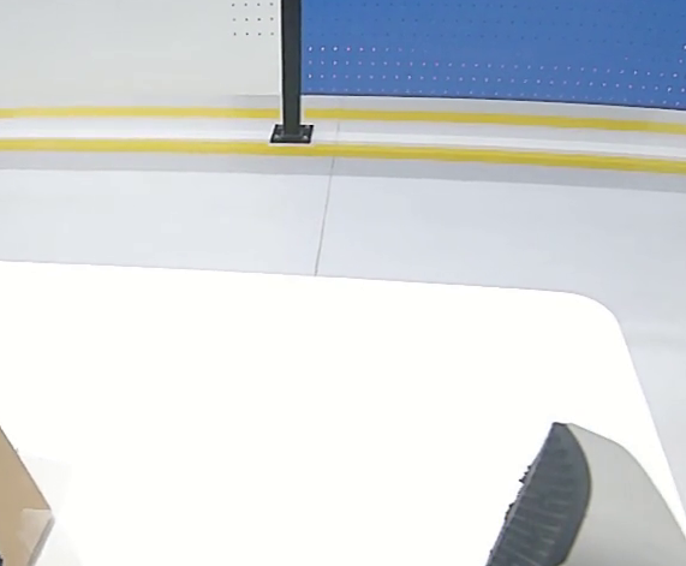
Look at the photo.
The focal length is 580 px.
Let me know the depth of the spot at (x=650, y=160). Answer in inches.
80.8
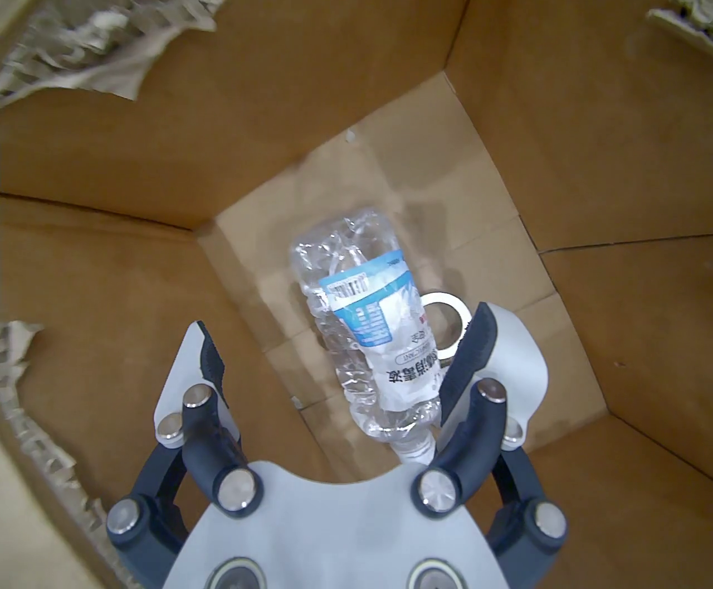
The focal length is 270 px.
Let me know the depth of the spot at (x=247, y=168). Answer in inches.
7.2
